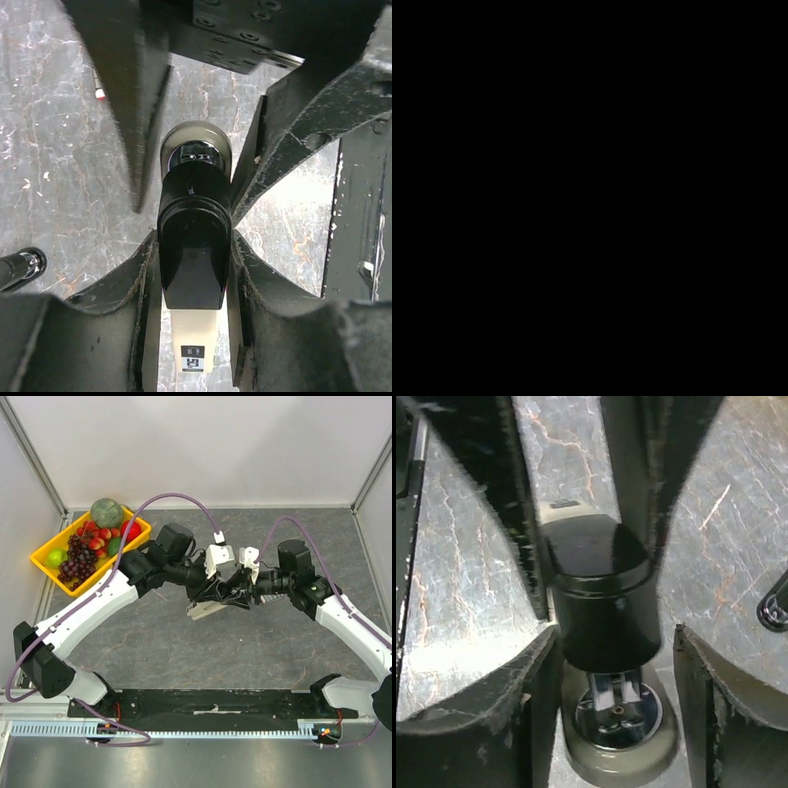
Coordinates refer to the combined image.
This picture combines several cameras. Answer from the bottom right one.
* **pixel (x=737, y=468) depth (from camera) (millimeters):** 443
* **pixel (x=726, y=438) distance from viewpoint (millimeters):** 460
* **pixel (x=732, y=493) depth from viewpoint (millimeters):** 431
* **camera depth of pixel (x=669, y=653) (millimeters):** 368
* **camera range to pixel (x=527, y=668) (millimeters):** 106
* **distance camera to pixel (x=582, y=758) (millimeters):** 121
